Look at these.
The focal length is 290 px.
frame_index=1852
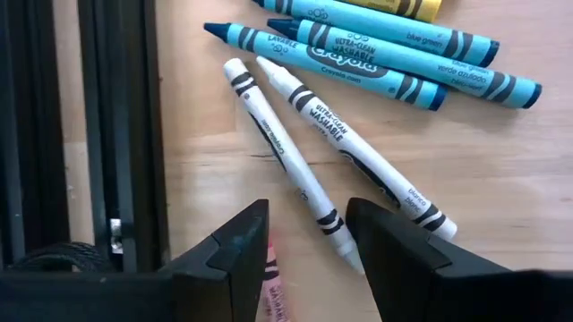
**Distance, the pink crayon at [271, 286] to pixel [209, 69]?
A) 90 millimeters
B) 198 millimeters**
A) 90 millimeters

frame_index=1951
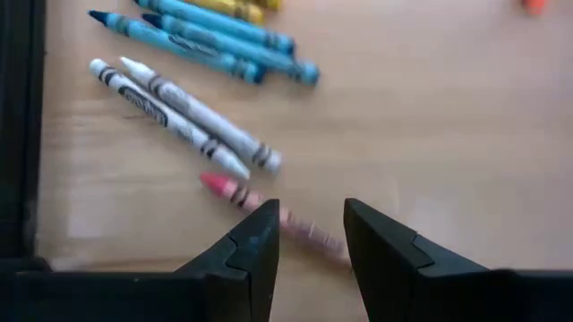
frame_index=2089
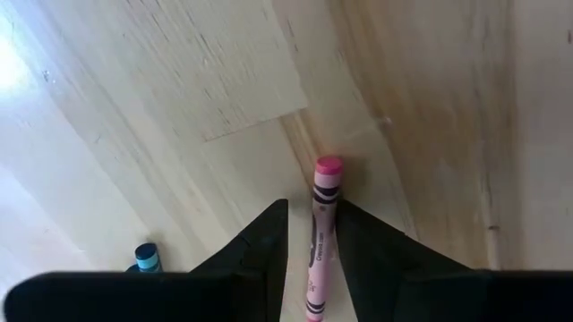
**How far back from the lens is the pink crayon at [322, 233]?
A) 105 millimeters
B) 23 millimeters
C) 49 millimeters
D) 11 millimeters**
A) 105 millimeters

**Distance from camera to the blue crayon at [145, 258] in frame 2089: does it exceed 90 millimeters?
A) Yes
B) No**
A) Yes

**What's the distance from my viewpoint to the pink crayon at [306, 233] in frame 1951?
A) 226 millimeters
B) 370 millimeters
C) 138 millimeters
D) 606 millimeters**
C) 138 millimeters

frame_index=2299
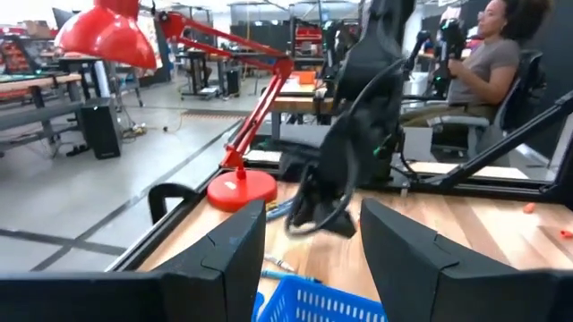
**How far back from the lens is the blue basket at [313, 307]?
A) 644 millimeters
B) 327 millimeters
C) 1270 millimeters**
B) 327 millimeters

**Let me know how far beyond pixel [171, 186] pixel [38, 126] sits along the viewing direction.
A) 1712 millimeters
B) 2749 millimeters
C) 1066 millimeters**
B) 2749 millimeters

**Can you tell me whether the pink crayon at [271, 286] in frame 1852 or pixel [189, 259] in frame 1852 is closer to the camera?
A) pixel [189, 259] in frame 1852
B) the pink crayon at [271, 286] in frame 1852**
A) pixel [189, 259] in frame 1852

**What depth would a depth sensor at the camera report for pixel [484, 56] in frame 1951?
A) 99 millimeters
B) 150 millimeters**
B) 150 millimeters

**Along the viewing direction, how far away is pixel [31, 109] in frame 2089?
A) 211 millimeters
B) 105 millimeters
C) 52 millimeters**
B) 105 millimeters

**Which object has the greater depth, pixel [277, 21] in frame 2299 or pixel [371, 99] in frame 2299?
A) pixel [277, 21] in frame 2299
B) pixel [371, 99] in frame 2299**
A) pixel [277, 21] in frame 2299

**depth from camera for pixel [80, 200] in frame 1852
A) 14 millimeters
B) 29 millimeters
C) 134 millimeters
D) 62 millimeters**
C) 134 millimeters

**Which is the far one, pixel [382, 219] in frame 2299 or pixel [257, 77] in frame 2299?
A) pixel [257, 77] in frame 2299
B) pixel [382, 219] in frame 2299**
A) pixel [257, 77] in frame 2299

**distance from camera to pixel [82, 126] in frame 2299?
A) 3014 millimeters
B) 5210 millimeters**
A) 3014 millimeters

